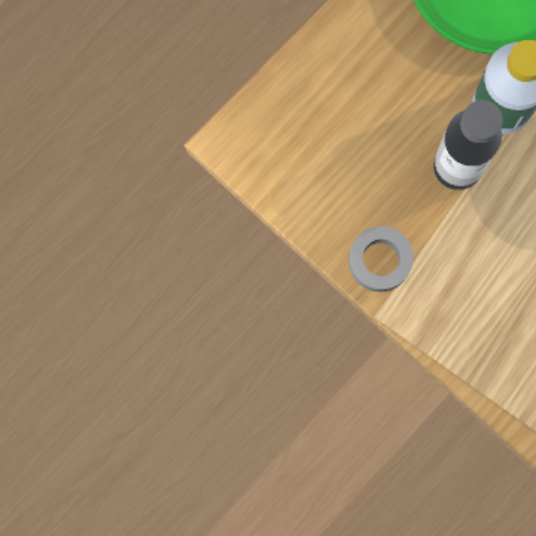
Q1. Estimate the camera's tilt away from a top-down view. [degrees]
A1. 10

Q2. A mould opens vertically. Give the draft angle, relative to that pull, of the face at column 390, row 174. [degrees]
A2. 90

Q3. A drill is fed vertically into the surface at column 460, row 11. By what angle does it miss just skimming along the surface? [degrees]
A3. 90

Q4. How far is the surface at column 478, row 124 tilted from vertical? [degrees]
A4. 90

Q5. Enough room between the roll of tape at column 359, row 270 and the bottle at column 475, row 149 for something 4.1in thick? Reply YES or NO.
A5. NO

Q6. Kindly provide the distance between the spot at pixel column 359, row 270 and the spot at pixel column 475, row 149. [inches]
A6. 5.8

